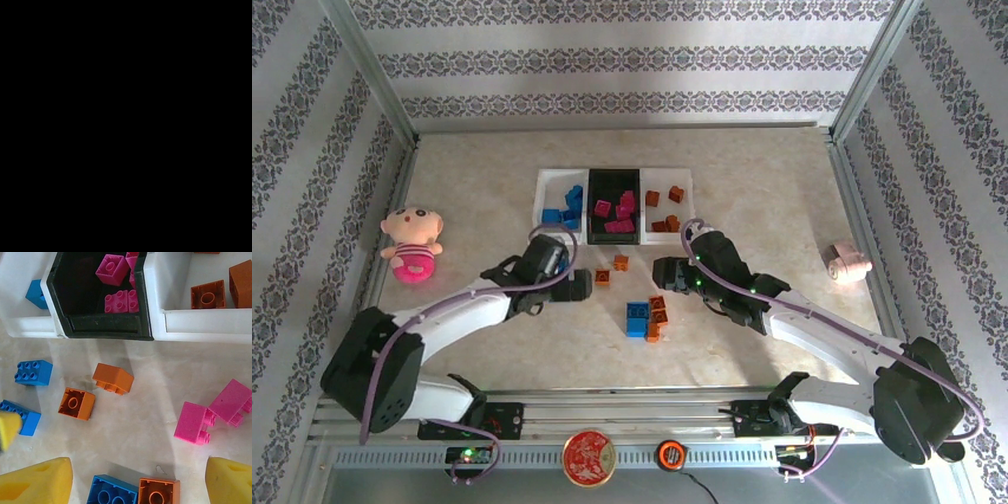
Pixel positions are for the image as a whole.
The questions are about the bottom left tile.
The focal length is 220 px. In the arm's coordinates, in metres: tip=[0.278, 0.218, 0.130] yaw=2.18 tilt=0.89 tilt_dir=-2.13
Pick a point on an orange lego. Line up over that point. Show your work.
Orange lego: at (158, 498)
Spot straight below the gripper: (196, 466)
Offset right in the picture ≈ -0.031 m
Offset up in the picture ≈ -0.026 m
Picture right, in the arm's axes = (cos(yaw), sin(yaw)) = (cos(2.18), sin(2.18)) = (-0.572, 0.820)
Picture up, in the arm's axes = (-sin(yaw), cos(yaw)) = (-0.820, -0.572)
Move = offset right * picture right + offset up * picture up = -0.031 * (-0.572, 0.820) + (-0.026) * (-0.820, -0.572) = (0.039, -0.011) m
New position = tip + move = (0.278, 0.218) + (0.039, -0.011) = (0.317, 0.207) m
Distance to move = sqrt(0.039^2 + (-0.011)^2) = 0.041 m
Lined up already (within 0.02 m)? 0.041 >= 0.02, so no
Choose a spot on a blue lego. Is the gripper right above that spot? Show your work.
Blue lego: at (111, 497)
Spot straight below the gripper: (196, 466)
Offset right in the picture ≈ -0.075 m
Offset up in the picture ≈ -0.027 m
Picture right, in the arm's axes = (cos(yaw), sin(yaw)) = (cos(2.18), sin(2.18)) = (-0.572, 0.820)
Picture up, in the arm's axes = (-sin(yaw), cos(yaw)) = (-0.820, -0.572)
Move = offset right * picture right + offset up * picture up = -0.075 * (-0.572, 0.820) + (-0.027) * (-0.820, -0.572) = (0.065, -0.046) m
New position = tip + move = (0.278, 0.218) + (0.065, -0.046) = (0.343, 0.172) m
Distance to move = sqrt(0.065^2 + (-0.046)^2) = 0.080 m
Lined up (within 0.02 m)? 0.080 >= 0.02, so no
